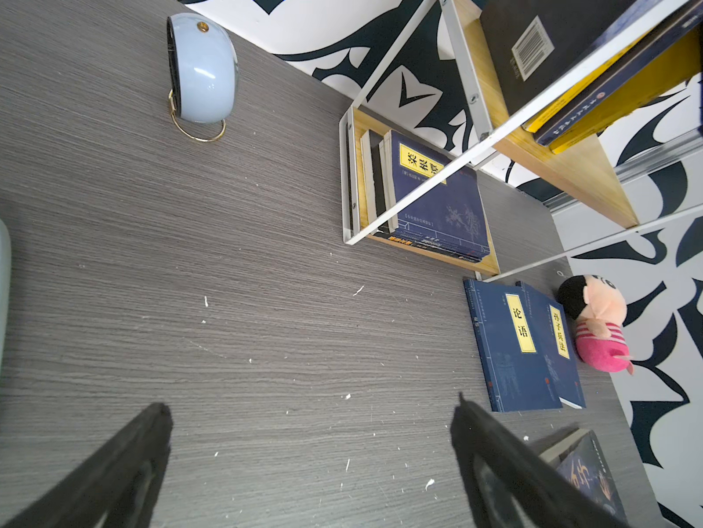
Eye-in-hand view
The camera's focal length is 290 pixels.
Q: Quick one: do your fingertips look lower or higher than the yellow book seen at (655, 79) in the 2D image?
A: In the 2D image, the fingertips appear lower than the yellow book seen at (655, 79).
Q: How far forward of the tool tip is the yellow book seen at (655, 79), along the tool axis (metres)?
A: 0.194 m more.
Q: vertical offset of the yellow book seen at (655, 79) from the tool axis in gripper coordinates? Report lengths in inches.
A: It's 3.8 in up in the gripper's frame.
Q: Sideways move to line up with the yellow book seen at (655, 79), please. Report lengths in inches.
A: I'd say 10.6 in right.
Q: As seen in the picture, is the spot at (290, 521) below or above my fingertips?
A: In the picture, the spot at (290, 521) is below the fingertips.
